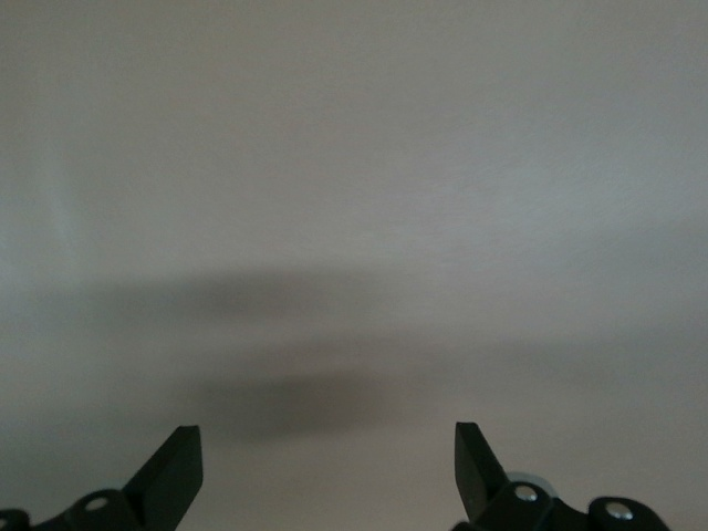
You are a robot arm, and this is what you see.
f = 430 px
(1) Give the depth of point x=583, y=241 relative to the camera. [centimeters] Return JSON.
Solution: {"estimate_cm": 28}
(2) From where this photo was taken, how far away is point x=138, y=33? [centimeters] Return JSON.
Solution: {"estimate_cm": 27}
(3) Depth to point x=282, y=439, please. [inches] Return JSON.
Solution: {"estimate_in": 11}
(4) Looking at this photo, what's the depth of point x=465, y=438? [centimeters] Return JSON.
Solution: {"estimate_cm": 14}
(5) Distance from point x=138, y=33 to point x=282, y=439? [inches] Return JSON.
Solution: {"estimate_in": 11}
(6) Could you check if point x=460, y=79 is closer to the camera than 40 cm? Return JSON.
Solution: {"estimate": true}
